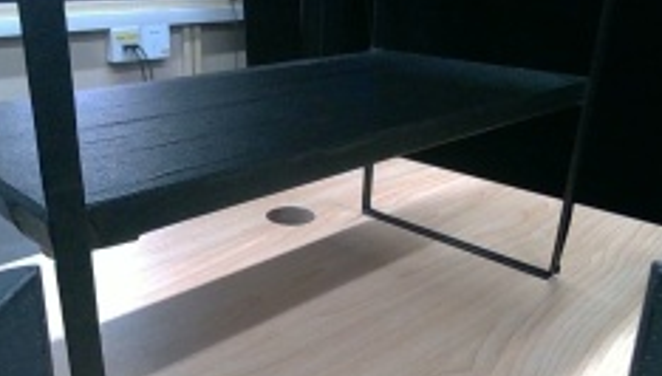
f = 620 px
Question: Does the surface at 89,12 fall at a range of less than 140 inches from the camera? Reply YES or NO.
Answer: YES

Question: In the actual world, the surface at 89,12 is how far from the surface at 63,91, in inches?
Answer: 60.7 inches

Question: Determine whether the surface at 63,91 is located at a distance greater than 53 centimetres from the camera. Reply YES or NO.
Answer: NO

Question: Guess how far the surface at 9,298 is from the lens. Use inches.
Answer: 3.1 inches

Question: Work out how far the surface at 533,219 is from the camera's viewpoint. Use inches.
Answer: 31.3 inches

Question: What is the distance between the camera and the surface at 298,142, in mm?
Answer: 347 millimetres

